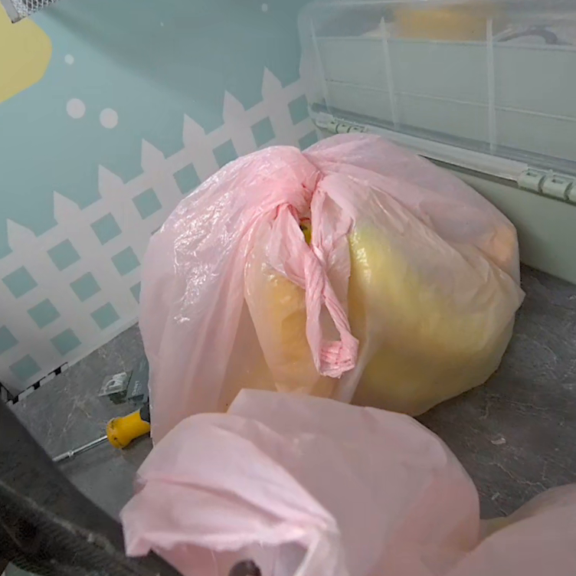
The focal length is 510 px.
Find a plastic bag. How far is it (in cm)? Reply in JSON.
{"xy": [331, 270], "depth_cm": 29.1}
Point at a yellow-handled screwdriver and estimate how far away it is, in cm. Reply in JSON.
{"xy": [127, 429], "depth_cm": 48.6}
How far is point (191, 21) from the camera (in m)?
0.596
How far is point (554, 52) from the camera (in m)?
0.334
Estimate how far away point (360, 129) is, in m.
0.534
